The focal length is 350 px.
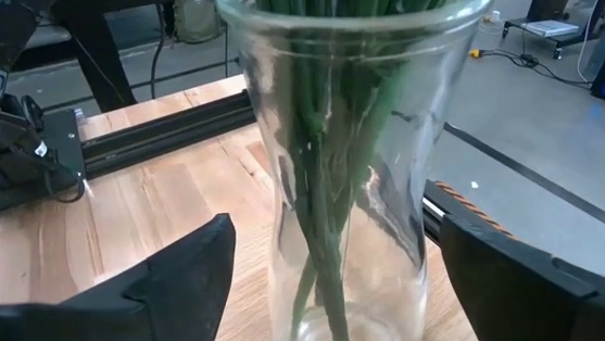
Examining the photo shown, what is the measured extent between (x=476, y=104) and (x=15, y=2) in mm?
2301

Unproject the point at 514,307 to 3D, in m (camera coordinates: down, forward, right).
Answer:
(0.029, 0.072, 0.045)

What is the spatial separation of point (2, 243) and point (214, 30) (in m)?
3.146

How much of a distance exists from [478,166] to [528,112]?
694 millimetres

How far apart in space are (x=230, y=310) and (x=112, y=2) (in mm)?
778

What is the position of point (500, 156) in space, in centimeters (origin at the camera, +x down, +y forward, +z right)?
(-7.1, 178.6, 102.9)

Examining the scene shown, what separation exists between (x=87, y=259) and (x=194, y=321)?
368mm

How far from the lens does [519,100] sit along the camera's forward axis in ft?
7.205

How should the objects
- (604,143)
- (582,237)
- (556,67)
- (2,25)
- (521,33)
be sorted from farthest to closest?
(521,33) → (556,67) → (604,143) → (582,237) → (2,25)

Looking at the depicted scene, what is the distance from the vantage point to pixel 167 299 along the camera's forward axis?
65 mm

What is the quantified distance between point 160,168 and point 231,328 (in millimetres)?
265

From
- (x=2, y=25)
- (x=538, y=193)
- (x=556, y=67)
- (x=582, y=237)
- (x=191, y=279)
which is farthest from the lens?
(x=556, y=67)

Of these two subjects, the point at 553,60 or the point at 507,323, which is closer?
the point at 507,323

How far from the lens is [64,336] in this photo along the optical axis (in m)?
0.042

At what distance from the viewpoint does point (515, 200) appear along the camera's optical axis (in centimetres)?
155.3

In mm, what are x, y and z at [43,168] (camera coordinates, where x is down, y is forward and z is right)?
(-2, 438, -321)

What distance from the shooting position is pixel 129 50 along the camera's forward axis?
9.967 feet

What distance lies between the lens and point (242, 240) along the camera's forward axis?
385 mm

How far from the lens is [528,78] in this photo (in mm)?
2413

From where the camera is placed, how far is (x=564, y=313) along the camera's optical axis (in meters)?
0.060

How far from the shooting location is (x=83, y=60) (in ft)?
2.728

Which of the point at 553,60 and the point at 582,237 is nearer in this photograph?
the point at 582,237

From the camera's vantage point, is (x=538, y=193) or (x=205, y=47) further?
(x=205, y=47)
